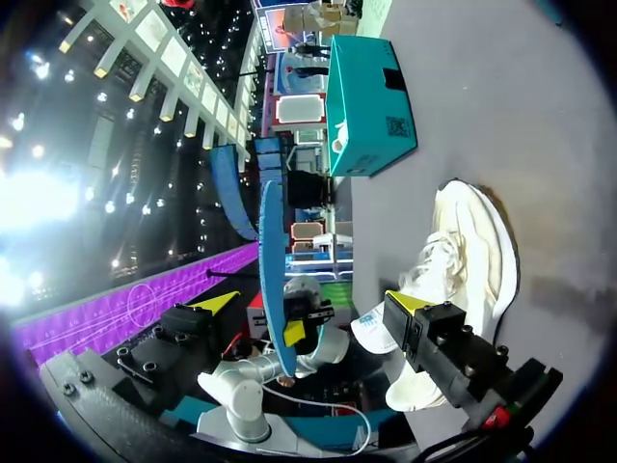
Of the spot at (403, 81) and the spot at (318, 227), the more distant from the viewpoint is the spot at (318, 227).
The distance from the camera to the spot at (199, 247) is 6.1 meters.
The camera depth at the spot at (178, 111) is 4.6 meters.
In camera coordinates, the spot at (300, 87) has a depth of 6.3 meters.
When the spot at (334, 159) and the spot at (188, 168) are compared by camera distance, the farther is the spot at (188, 168).
